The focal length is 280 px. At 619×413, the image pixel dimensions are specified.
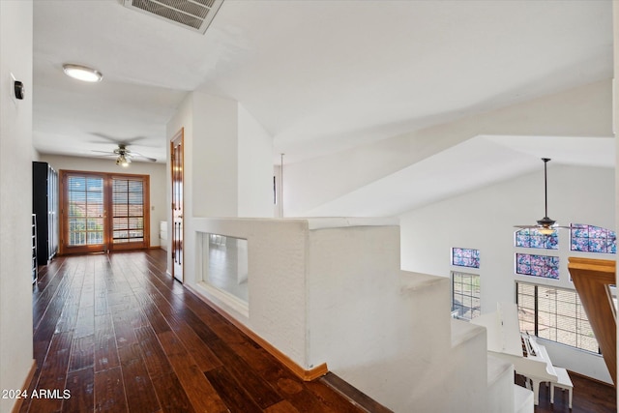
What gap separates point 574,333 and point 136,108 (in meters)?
10.4

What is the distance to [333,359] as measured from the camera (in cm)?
154

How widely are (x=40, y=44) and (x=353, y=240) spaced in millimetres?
2925

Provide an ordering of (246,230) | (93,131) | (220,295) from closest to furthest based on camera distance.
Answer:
(246,230) → (220,295) → (93,131)

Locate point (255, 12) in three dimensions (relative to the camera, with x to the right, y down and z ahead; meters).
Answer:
(-0.37, -1.33, 1.88)

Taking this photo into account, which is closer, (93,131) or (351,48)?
(351,48)

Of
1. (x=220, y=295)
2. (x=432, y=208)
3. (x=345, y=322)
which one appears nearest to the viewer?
(x=345, y=322)

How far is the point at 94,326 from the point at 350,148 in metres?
4.85

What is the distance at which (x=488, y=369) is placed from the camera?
3.20 metres

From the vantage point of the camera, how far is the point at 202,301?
8.63ft

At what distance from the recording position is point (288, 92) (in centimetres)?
315

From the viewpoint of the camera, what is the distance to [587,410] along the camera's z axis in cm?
532

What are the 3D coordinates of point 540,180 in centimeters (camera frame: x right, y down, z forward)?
(603, -68, 720)

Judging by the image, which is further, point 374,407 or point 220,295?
point 220,295

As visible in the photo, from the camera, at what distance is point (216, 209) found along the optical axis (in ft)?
10.6

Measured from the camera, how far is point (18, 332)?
3.97 ft

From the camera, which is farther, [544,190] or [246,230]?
[544,190]

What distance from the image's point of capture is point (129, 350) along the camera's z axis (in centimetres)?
172

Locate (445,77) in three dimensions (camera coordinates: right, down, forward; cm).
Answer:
(134, -127, 271)

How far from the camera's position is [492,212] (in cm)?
802

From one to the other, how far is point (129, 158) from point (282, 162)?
11.0 feet

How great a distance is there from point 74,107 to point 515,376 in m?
10.1

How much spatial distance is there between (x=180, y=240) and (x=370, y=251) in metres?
2.65
